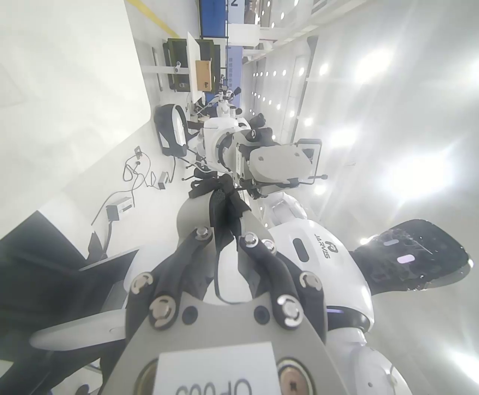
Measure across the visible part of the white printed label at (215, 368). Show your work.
True size ~ 3.3 cm
Edges: (157, 368), (276, 368)
Size in the image = 276 - 157 = 119 px
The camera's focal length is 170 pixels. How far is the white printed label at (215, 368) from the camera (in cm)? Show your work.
Distance = focal length * true size / size in the image = 170 * 3.3 / 119 = 4.7 cm
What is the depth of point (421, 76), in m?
2.80
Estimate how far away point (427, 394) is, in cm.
276.7
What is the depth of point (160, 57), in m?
2.50
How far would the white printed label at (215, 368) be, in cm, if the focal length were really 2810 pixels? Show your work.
Distance = focal length * true size / size in the image = 2810 * 3.3 / 119 = 77.9 cm
